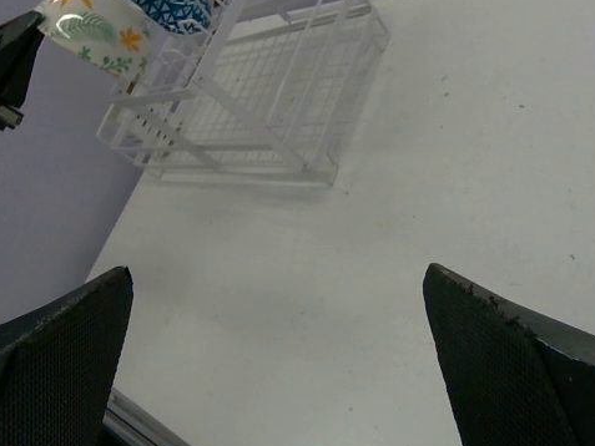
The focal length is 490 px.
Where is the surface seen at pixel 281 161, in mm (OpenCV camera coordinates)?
(-24, -89, 703)

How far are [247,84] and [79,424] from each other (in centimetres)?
79.6

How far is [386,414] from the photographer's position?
46.2 cm

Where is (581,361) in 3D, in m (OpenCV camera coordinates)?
(0.044, 0.021, 0.077)

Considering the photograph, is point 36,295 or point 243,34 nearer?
point 36,295

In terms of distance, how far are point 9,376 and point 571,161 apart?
0.501m

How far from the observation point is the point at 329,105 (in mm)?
698

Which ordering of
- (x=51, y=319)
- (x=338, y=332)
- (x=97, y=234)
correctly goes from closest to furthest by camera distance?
(x=51, y=319) → (x=338, y=332) → (x=97, y=234)

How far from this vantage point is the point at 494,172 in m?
0.508

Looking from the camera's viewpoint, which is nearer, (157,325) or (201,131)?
(157,325)

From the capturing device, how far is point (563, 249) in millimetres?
437

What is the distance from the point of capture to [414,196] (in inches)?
21.67

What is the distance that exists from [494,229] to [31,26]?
0.453 meters

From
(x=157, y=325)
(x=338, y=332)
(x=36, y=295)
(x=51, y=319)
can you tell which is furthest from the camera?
(x=36, y=295)

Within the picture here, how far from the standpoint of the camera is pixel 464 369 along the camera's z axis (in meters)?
0.119

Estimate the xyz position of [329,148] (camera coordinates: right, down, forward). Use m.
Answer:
(0.043, -0.101, 0.662)

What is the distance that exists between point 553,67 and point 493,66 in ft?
0.217

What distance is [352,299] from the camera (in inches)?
21.21

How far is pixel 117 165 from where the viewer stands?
92.8 cm

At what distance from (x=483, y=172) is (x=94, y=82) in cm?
69.8

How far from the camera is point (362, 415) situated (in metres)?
0.475

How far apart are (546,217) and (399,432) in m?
0.238

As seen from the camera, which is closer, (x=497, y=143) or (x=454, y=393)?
(x=454, y=393)
